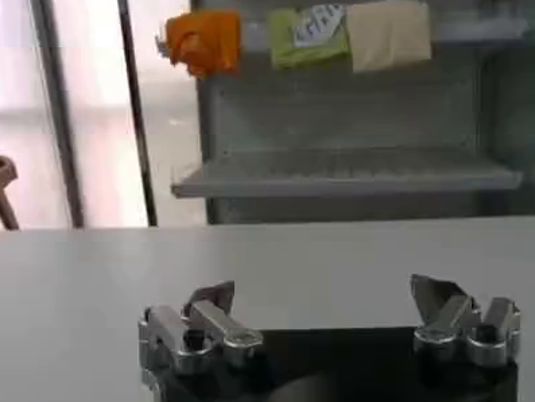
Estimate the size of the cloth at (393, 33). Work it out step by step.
Actual size ~ 18.8 cm
Opposite edges: (350, 39), (428, 29)
Size in the image = sqrt((428 - 350)**2 + (39 - 29)**2) = 79 px
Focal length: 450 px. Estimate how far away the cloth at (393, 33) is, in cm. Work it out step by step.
Distance from the camera = focal length * actual size / size in the image = 450 * 18.8 / 79 = 107.1 cm
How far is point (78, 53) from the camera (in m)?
1.764
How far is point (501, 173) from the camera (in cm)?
115.0
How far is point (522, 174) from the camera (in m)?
1.133
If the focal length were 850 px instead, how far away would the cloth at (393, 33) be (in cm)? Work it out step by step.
Distance from the camera = focal length * actual size / size in the image = 850 * 18.8 / 79 = 202.3 cm
